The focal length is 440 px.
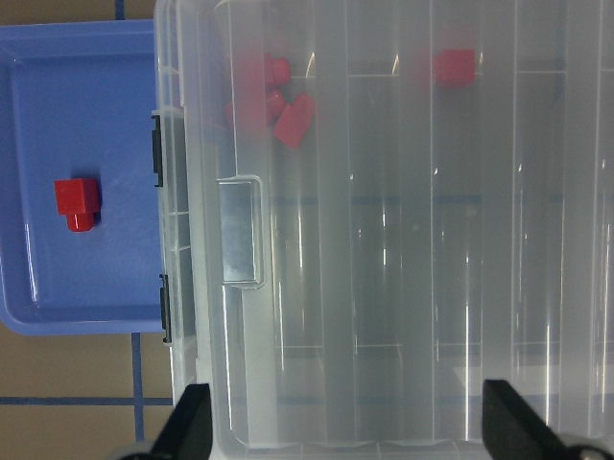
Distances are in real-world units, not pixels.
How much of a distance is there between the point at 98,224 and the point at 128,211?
3.7 centimetres

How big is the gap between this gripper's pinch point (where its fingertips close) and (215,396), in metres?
0.266

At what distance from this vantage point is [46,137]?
49.1 centimetres

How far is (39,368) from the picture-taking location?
51.9cm

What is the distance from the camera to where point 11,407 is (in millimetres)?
526

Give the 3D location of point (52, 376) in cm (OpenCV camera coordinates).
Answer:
(-30.2, 16.9, 52.0)

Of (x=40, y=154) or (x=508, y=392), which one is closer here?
(x=508, y=392)

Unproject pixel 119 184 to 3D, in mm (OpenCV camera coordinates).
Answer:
(-212, -53, 496)

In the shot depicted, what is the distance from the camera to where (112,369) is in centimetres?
51.8

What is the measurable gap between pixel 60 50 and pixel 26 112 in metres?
0.080

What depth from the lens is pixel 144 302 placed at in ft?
1.669

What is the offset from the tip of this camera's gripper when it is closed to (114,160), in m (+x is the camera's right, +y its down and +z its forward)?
(-0.228, -0.137, 0.333)

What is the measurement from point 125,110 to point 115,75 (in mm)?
39

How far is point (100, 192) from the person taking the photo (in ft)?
1.628

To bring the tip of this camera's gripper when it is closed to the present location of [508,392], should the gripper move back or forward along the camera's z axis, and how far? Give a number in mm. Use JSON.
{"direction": "back", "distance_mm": 26}

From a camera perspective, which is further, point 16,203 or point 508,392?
point 16,203

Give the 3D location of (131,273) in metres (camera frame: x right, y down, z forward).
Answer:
(-0.201, 0.047, 0.505)

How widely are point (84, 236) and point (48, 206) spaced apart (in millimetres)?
52

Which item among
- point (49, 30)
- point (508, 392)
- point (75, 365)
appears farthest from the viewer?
point (75, 365)

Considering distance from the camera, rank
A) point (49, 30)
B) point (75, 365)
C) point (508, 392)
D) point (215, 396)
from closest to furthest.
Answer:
1. point (508, 392)
2. point (215, 396)
3. point (49, 30)
4. point (75, 365)

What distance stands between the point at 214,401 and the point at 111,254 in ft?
0.726

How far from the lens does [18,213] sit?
0.495m

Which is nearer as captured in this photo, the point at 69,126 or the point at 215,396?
the point at 215,396

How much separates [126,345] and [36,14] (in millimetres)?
378

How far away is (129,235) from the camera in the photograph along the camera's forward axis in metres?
0.501

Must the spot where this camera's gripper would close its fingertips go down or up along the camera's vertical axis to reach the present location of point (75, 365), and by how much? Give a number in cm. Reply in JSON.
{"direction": "down", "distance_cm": 9.9}

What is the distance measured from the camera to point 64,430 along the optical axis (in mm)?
527
